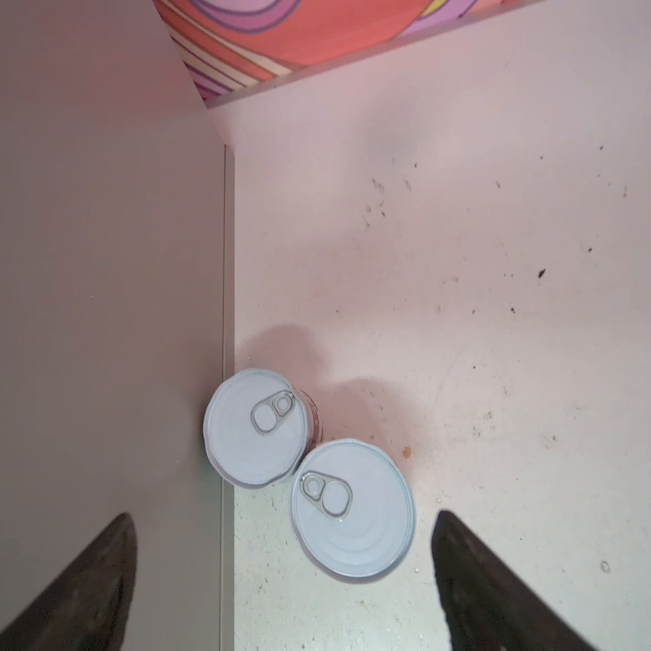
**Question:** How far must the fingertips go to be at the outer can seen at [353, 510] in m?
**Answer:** 0.145

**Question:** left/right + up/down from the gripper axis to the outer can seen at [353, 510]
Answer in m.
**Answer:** right 0.048 / down 0.106

